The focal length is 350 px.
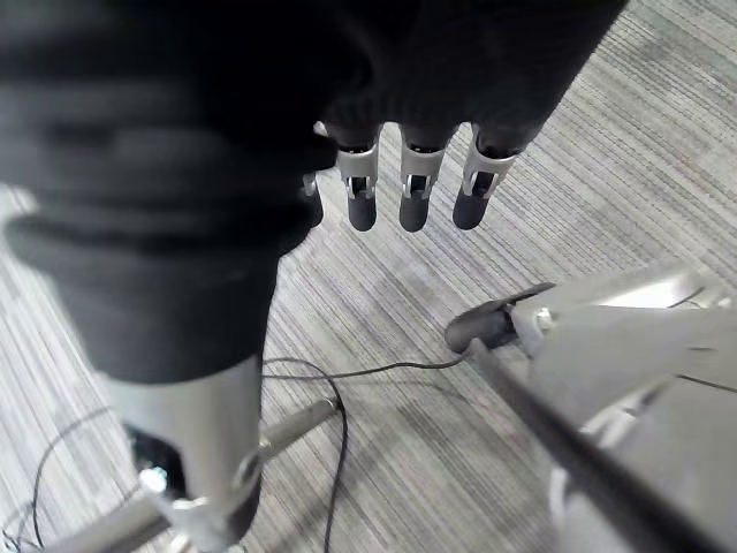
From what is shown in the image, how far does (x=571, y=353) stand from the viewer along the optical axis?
0.710 ft

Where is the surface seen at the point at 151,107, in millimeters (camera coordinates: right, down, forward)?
(-26, -23, 44)

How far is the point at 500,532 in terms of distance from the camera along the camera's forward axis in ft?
1.474

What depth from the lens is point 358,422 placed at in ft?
1.684

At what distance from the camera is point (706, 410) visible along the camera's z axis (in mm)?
91

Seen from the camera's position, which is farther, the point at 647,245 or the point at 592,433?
the point at 647,245

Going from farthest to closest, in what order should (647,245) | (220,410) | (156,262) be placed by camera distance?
1. (647,245)
2. (220,410)
3. (156,262)

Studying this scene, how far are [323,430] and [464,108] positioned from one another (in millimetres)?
522

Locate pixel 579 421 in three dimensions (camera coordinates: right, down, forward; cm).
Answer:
(7.4, 4.4, 11.6)

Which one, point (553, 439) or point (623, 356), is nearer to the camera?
point (553, 439)

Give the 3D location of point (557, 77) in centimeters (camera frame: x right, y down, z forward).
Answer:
(3.8, -4.1, 6.7)

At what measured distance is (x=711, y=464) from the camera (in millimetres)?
79

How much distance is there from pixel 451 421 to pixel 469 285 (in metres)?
0.191

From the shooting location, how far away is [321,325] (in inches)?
21.81

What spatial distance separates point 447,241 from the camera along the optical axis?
514 millimetres

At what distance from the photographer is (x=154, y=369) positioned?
0.290 ft

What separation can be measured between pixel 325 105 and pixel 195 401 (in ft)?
0.351

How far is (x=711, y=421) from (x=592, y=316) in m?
0.174

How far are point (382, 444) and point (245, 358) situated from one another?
45.6 centimetres

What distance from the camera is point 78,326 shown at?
6.6 cm

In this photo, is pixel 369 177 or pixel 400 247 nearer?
pixel 369 177

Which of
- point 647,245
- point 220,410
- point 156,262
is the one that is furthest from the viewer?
point 647,245
